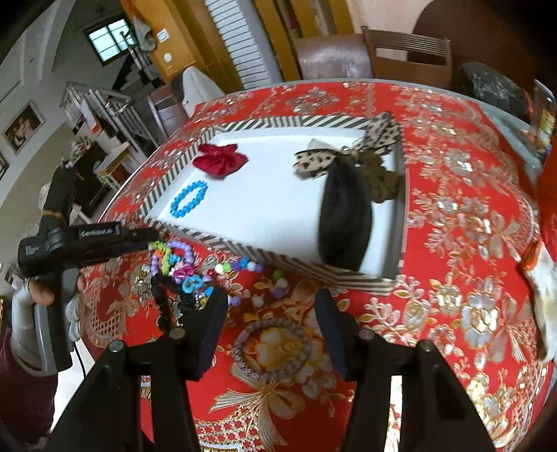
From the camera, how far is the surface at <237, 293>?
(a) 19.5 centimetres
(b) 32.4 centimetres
(a) 19.5 centimetres
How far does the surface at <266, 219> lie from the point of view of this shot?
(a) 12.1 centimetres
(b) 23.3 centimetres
(b) 23.3 centimetres
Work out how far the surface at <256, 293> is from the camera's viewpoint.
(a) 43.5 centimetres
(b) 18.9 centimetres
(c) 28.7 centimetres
(b) 18.9 centimetres
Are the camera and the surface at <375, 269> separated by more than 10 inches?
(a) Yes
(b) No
(b) No
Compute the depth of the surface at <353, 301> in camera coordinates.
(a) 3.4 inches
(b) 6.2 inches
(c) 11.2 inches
(b) 6.2 inches
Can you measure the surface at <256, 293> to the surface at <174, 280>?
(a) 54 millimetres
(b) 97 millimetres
(b) 97 millimetres
